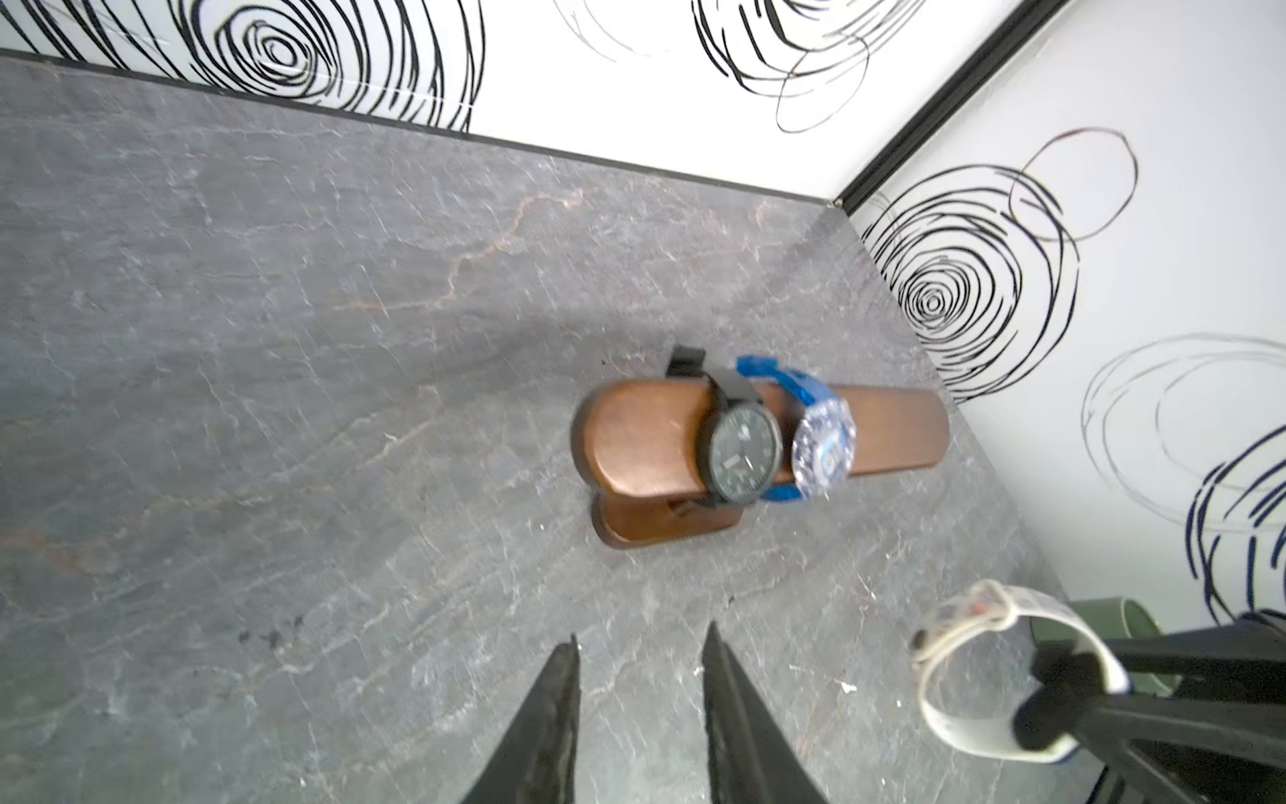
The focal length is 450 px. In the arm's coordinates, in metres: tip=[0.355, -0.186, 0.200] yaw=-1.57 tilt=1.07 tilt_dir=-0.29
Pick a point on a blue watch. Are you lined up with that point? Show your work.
Blue watch: pixel (824, 445)
Where the gripper would land, going straight down: (475, 677)
Offset right in the image: about 0.110 m
Offset up in the image: about 0.084 m
Image right, in the arm's axes = (cos(yaw), sin(yaw)) = (cos(-1.57), sin(-1.57)) = (0.001, -1.000)
Image up, in the arm's axes = (-sin(yaw), cos(yaw)) = (1.000, 0.001)
Move = offset right * image right + offset up * image up = 0.110 * (0.001, -1.000) + 0.084 * (1.000, 0.001) = (0.084, -0.110) m
Goal = tip + move = (0.355, -0.186) + (0.084, -0.110) = (0.439, -0.296) m
Length of the move = sqrt(0.084^2 + (-0.110)^2) = 0.138 m
Lined up (within 0.02 m)? 0.138 >= 0.02, so no
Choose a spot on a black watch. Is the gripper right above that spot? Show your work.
Black watch: pixel (745, 452)
Where the gripper would land, going straight down: (475, 677)
Offset right in the image: about 0.070 m
Offset up in the image: about 0.075 m
Image right, in the arm's axes = (cos(yaw), sin(yaw)) = (cos(-1.57), sin(-1.57)) = (0.001, -1.000)
Image up, in the arm's axes = (-sin(yaw), cos(yaw)) = (1.000, 0.001)
Move = offset right * image right + offset up * image up = 0.070 * (0.001, -1.000) + 0.075 * (1.000, 0.001) = (0.075, -0.070) m
Goal = tip + move = (0.355, -0.186) + (0.075, -0.070) = (0.430, -0.256) m
Length of the move = sqrt(0.075^2 + (-0.070)^2) = 0.103 m
Lined up (within 0.02 m)? 0.103 >= 0.02, so no
